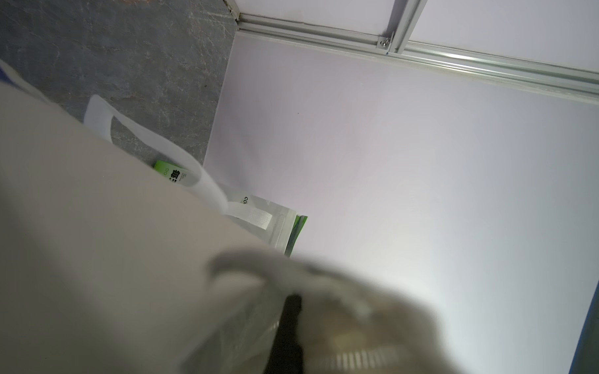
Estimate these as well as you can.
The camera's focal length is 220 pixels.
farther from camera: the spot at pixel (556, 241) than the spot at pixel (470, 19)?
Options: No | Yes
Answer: Yes
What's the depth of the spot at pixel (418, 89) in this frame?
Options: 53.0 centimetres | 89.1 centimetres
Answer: 53.0 centimetres
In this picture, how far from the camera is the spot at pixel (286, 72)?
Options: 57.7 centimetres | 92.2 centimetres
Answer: 57.7 centimetres
